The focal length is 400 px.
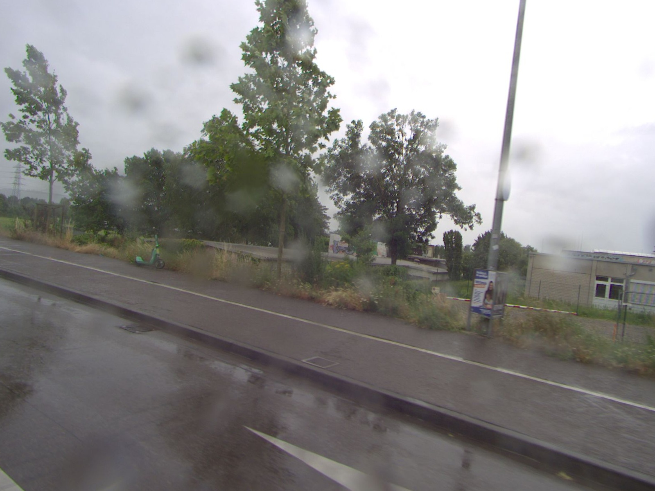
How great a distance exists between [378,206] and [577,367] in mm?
30520

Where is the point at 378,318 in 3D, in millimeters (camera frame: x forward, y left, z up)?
(8510, -1092, -1487)

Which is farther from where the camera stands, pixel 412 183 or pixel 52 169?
pixel 412 183

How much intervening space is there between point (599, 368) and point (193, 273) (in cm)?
1033

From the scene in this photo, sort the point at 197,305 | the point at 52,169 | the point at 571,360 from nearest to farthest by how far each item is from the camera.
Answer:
the point at 571,360 < the point at 197,305 < the point at 52,169

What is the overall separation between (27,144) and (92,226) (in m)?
45.2

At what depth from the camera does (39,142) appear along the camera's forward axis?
18105 millimetres

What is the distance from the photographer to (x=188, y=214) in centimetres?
4653

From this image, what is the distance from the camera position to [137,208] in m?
54.0

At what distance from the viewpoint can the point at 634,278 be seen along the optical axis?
103ft

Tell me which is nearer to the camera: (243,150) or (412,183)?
(243,150)

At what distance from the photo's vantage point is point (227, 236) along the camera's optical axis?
162ft

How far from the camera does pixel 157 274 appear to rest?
11679 mm

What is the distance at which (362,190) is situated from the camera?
3710 centimetres

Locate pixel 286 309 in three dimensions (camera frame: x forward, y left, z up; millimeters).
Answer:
(8379, 835, -1275)

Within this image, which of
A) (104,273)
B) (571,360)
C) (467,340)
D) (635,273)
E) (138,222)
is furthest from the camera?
(138,222)

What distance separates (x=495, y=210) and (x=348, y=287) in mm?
3761

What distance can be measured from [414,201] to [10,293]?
3263 centimetres

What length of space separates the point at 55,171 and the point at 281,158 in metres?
12.9

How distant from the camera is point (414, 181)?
37098 millimetres

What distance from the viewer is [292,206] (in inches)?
502

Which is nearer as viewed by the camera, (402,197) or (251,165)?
(251,165)

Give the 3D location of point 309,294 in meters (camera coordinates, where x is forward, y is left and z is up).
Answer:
(9.83, 0.42, -1.15)
